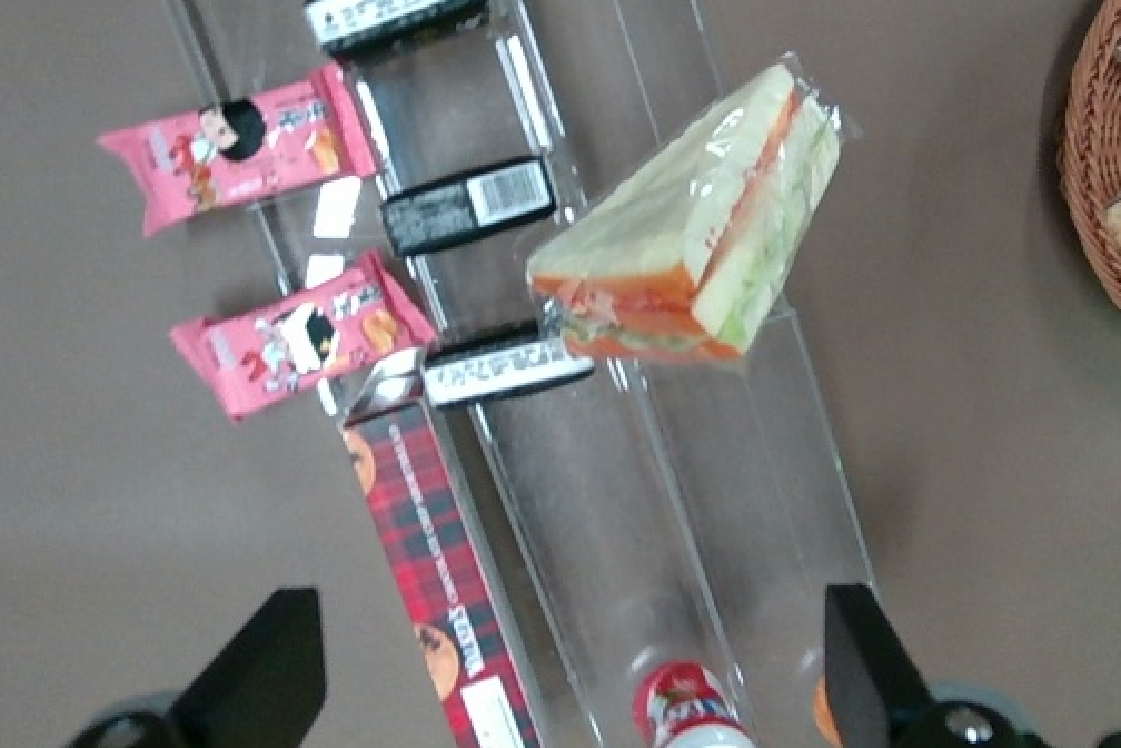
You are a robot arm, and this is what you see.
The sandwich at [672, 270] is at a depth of 26.5 centimetres.
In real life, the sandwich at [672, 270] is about 14.5 centimetres long.
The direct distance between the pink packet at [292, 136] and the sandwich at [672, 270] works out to 25.5 centimetres.
